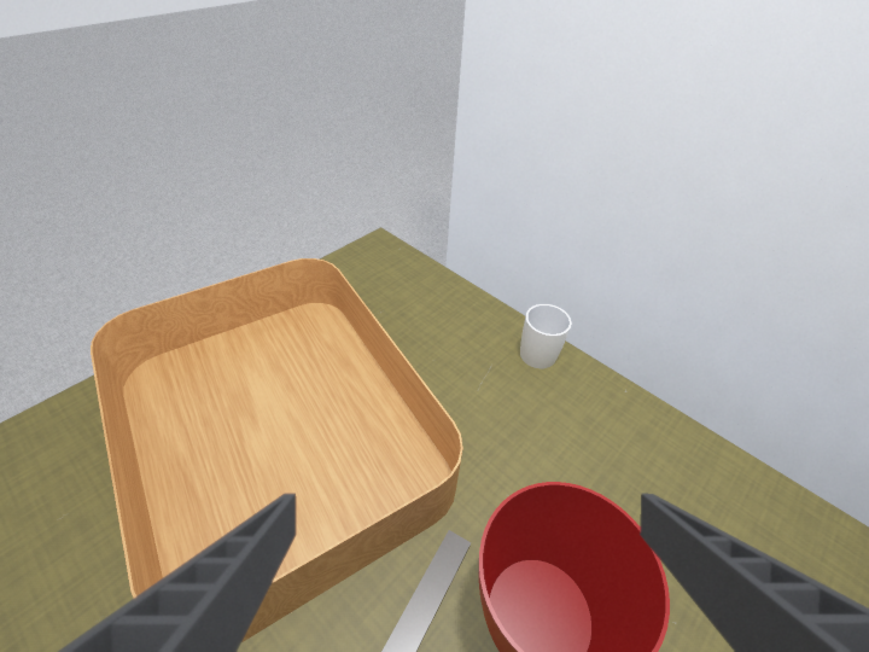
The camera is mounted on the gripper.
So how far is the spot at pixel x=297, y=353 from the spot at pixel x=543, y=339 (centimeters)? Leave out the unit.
26.1
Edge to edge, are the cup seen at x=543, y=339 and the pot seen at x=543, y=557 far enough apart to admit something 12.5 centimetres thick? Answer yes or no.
Yes
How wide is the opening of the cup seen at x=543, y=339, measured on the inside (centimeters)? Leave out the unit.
4.3
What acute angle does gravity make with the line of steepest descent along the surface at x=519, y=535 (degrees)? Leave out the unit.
10
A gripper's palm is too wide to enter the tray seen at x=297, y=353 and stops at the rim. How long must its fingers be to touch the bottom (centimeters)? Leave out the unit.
6.6
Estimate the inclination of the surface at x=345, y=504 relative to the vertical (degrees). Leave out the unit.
90
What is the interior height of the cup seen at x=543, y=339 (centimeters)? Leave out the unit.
4.7
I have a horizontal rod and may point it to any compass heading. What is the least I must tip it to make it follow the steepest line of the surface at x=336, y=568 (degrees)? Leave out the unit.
90
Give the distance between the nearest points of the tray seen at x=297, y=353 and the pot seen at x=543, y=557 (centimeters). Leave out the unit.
4.7
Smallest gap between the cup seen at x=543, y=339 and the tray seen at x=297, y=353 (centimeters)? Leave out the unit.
13.5
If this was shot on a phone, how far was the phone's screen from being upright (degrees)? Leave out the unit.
45
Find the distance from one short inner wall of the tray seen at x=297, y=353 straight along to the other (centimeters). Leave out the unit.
30.1
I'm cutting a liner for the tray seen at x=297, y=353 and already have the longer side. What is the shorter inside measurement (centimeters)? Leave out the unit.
23.4
